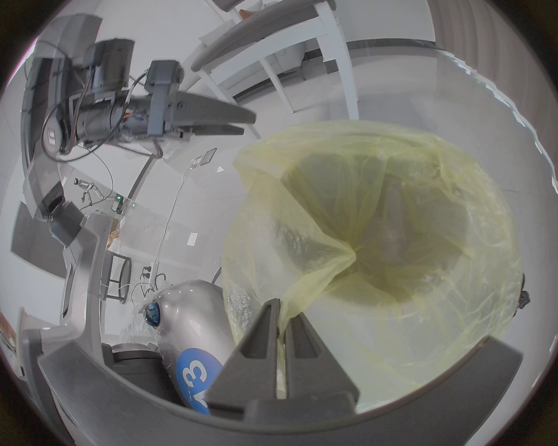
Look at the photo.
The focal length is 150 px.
Input: what is distance of the surface at (161, 299) to the camera
[centimeters] Leave out the unit.
Output: 20.7
Input: Would you say the surface at (207, 202) or the surface at (199, 106) is farther from the camera?
Output: surface at (207, 202)
Input: Compare the depth of the surface at (142, 180) and the surface at (212, 159). Which is farther?
Output: surface at (142, 180)
Input: So is the surface at (227, 211) further from the camera than 30cm, would you say?
Output: Yes
